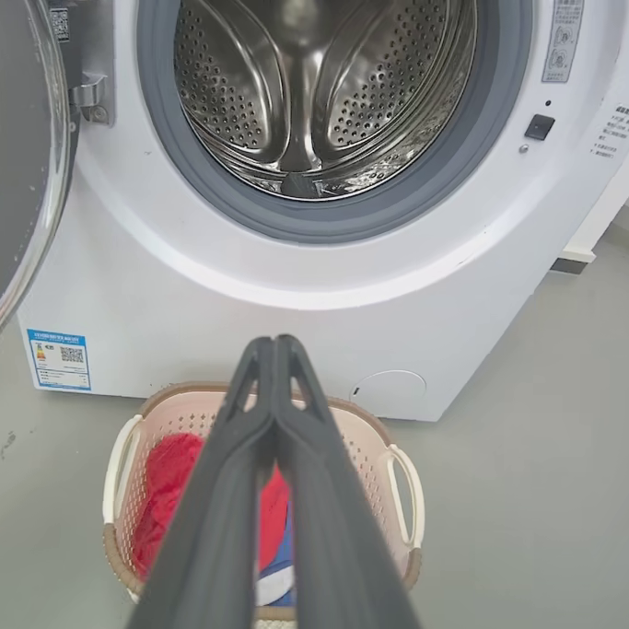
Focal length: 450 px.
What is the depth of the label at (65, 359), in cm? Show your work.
Physical size ≈ 6.9 cm
Edge pixels: (33, 359), (87, 359)
Apparent size = 87 − 33 = 54 px
Distance from the camera = focal length × physical size ÷ apparent size = 450 × 6.9 ÷ 54 = 57.5 cm
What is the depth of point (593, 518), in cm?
68.9
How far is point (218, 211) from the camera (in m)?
0.479
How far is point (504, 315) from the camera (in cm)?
57.4
